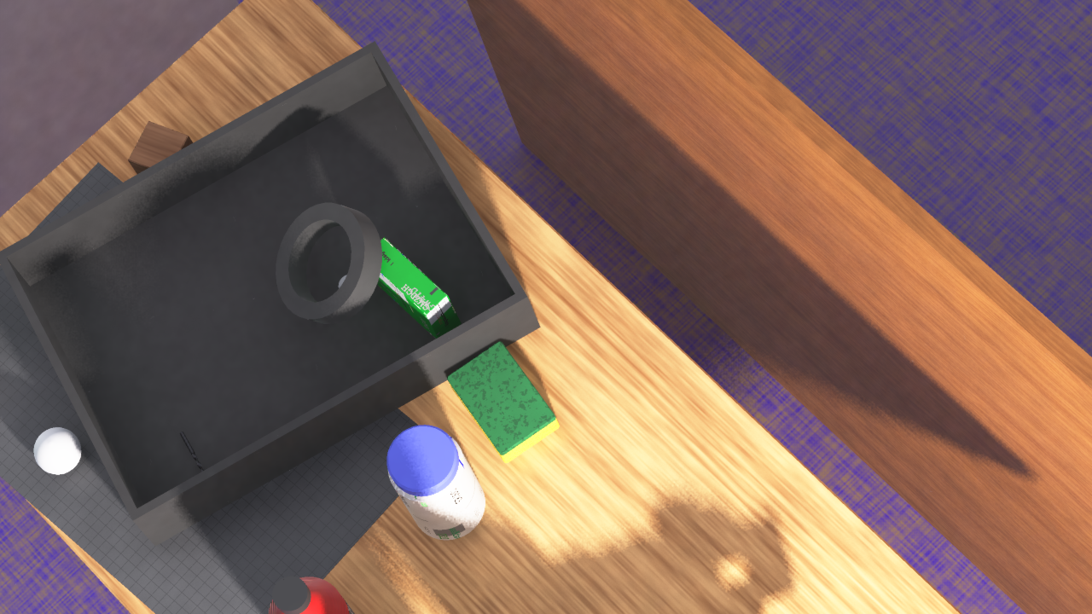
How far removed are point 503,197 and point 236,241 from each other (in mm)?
253

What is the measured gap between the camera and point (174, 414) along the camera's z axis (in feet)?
9.66

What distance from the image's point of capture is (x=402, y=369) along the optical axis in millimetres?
2851

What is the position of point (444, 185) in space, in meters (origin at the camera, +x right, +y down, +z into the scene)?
(-0.095, -0.113, 2.987)

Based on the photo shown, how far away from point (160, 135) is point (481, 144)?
832 mm

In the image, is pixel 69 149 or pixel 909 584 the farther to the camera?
pixel 69 149

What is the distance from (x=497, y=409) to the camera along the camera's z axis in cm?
287.1

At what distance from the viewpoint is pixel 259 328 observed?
296.2 centimetres

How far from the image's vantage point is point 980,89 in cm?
371.7

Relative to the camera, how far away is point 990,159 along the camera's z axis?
3.68 m

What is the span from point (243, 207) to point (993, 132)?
1055 mm

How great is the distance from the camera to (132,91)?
11.483 ft

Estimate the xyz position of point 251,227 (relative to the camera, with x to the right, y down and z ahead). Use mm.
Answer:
(-275, -74, 3002)

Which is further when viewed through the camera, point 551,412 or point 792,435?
point 792,435

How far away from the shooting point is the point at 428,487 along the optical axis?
2739 mm

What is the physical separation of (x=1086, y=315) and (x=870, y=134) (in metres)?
0.33

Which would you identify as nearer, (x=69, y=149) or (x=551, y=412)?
(x=551, y=412)
